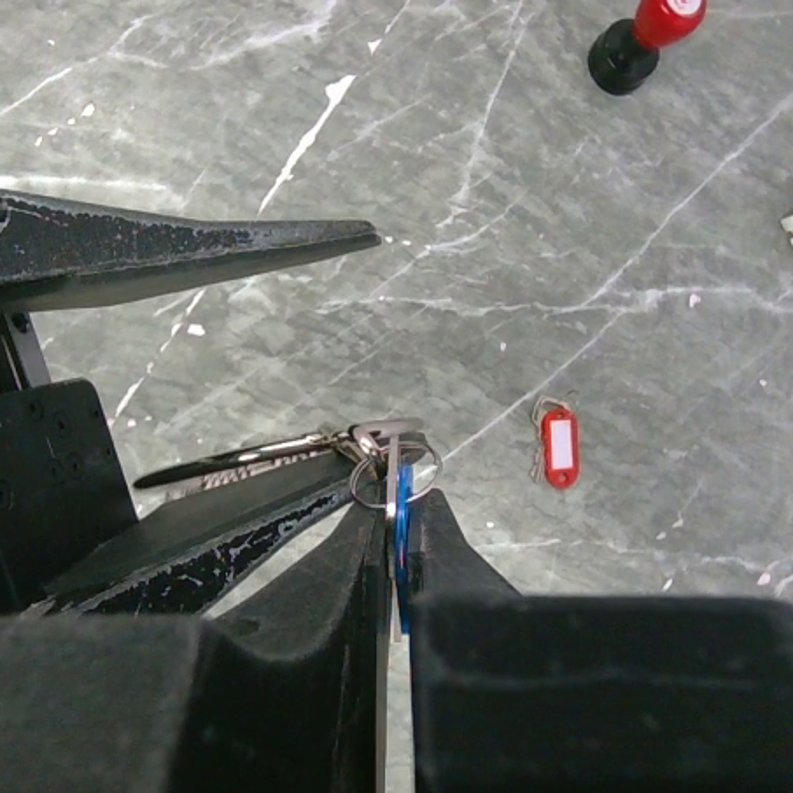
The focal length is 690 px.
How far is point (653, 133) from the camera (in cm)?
45.6
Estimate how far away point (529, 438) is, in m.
0.424
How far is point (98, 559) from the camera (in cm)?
14.3
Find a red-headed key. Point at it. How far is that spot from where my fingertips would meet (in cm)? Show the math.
Where the fingertips would meet: pixel (420, 493), depth ≈ 14.9 cm
Red-headed key: pixel (559, 424), depth ≈ 42.4 cm
Forward = object depth − fingertip depth = 42.4 − 14.9 = 27.5 cm
Right of the fingertips ≈ 7.9 cm
Down from the fingertips ≈ -1.1 cm
Total distance = √(forward² + right² + down²) = √(27.5² + 7.9² + (-1.1)²) = 28.6 cm
